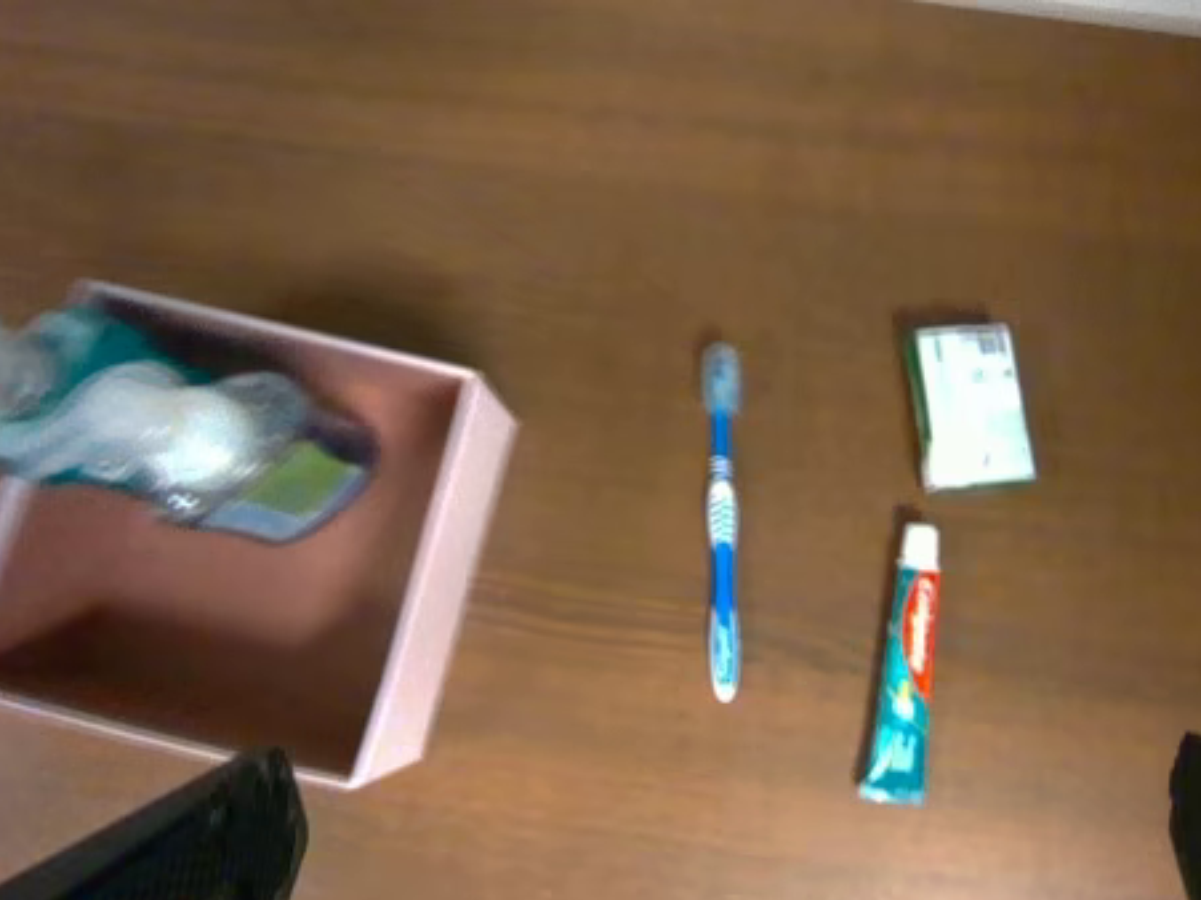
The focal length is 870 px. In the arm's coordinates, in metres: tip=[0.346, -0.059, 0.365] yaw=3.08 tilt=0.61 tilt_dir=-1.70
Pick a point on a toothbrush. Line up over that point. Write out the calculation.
Toothbrush: at (717, 355)
Going straight down, the gripper lands at: (685, 669)
Offset right in the image ~ 0.016 m
Offset up in the image ~ 0.169 m
Image right, in the arm's axes = (cos(yaw), sin(yaw)) = (cos(3.08), sin(3.08)) = (-0.998, 0.062)
Image up, in the arm's axes = (-sin(yaw), cos(yaw)) = (-0.062, -0.998)
Move = offset right * image right + offset up * image up = 0.016 * (-0.998, 0.062) + 0.169 * (-0.062, -0.998) = (-0.026, -0.168) m
New position = tip + move = (0.346, -0.059) + (-0.026, -0.168) = (0.320, -0.227) m
Distance to move = sqrt((-0.026)**2 + (-0.168)**2) = 0.170 m
Already lined up (within 0.02 m)? 0.170 >= 0.02, so no
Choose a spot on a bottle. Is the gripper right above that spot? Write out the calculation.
Bottle: at (97, 414)
Going straight down, the gripper lands at: (685, 669)
Offset right in the image ~ -0.221 m
Offset up in the image ~ 0.097 m
Image right, in the arm's axes = (cos(yaw), sin(yaw)) = (cos(3.08), sin(3.08)) = (-0.998, 0.062)
Image up, in the arm's axes = (-sin(yaw), cos(yaw)) = (-0.062, -0.998)
Move = offset right * image right + offset up * image up = -0.221 * (-0.998, 0.062) + 0.097 * (-0.062, -0.998) = (0.215, -0.111) m
New position = tip + move = (0.346, -0.059) + (0.215, -0.111) = (0.561, -0.170) m
Distance to move = sqrt(0.215**2 + (-0.111)**2) = 0.242 m
Lined up (within 0.02 m)? 0.242 >= 0.02, so no
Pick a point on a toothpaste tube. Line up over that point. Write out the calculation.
Toothpaste tube: at (896, 781)
Going straight down, the gripper lands at: (685, 669)
Offset right in the image ~ 0.111 m
Offset up in the image ~ -0.056 m
Image right, in the arm's axes = (cos(yaw), sin(yaw)) = (cos(3.08), sin(3.08)) = (-0.998, 0.062)
Image up, in the arm's axes = (-sin(yaw), cos(yaw)) = (-0.062, -0.998)
Move = offset right * image right + offset up * image up = 0.111 * (-0.998, 0.062) + (-0.056) * (-0.062, -0.998) = (-0.107, 0.063) m
New position = tip + move = (0.346, -0.059) + (-0.107, 0.063) = (0.239, 0.004) m
Distance to move = sqrt((-0.107)**2 + 0.063**2) = 0.124 m
Already lined up (within 0.02 m)? 0.124 >= 0.02, so no
